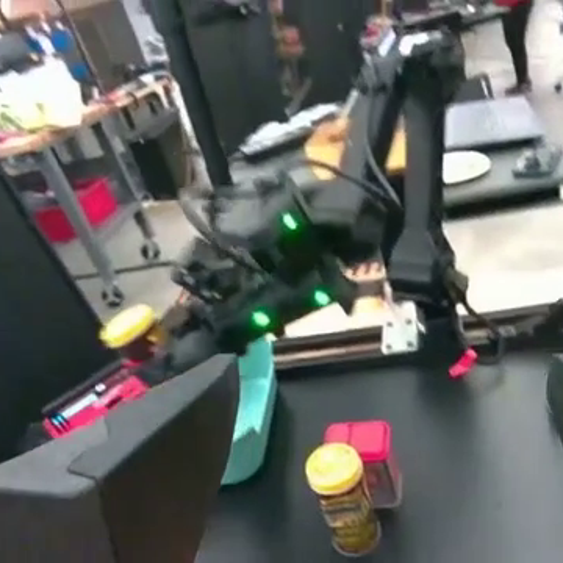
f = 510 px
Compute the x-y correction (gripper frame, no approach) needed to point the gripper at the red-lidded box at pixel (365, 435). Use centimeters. right 0.4 cm / down 25.8 cm
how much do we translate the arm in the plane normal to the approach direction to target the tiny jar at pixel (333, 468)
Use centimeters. left 2.5 cm / down 25.0 cm
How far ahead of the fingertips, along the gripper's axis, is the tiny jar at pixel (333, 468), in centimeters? ~27.0 cm
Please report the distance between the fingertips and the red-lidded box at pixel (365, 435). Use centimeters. ~41.8 cm
